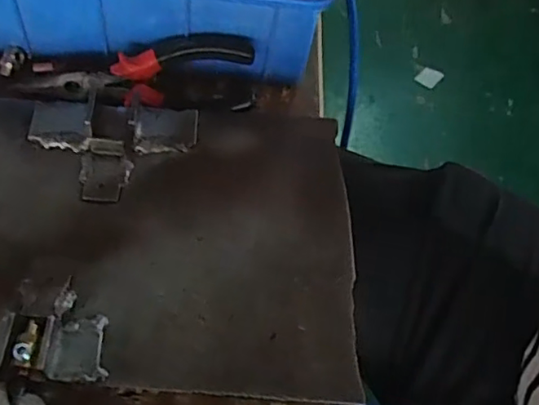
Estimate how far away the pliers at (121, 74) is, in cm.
37.4
